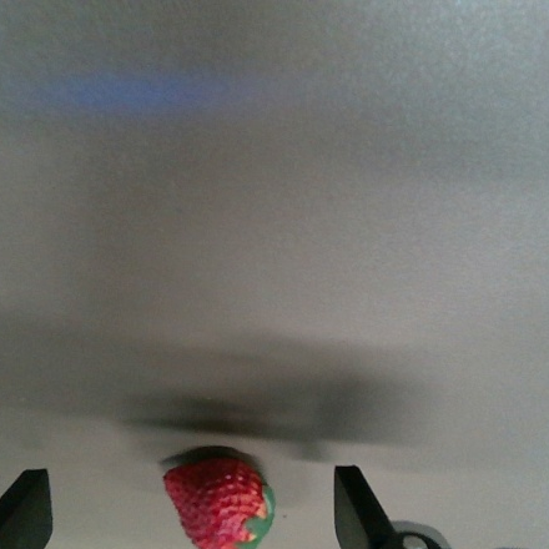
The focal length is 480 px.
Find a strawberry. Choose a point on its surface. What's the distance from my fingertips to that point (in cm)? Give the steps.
Where the fingertips would meet: at (193, 477), depth: about 16.4 cm
Strawberry: at (220, 495), depth: about 15.9 cm
Forward = object depth - fingertip depth = 15.9 - 16.4 = -0.5 cm
Right of the fingertips: about 0.9 cm
Down from the fingertips: about 0.4 cm
Total distance = sqrt(forward^2 + right^2 + down^2) = sqrt((-0.5)^2 + 0.9^2 + 0.4^2) = 1.1 cm
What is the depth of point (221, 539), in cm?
15.9
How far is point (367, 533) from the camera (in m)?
0.114
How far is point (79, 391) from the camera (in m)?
0.161
